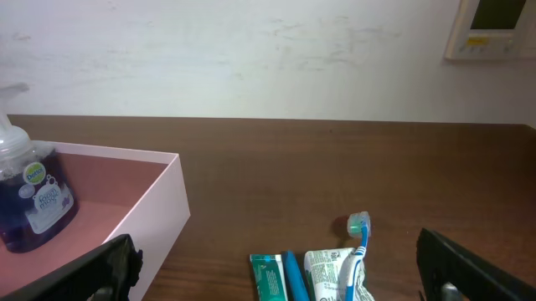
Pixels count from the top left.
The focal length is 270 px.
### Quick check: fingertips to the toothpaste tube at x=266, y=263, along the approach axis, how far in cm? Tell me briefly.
About 13.1cm along the axis.

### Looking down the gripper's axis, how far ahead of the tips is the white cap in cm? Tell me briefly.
Something like 17.1cm.

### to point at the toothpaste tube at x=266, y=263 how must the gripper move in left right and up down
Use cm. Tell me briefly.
Go 0.0cm to the right and 14.9cm down.

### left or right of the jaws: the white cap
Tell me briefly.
Going by the photo, left.

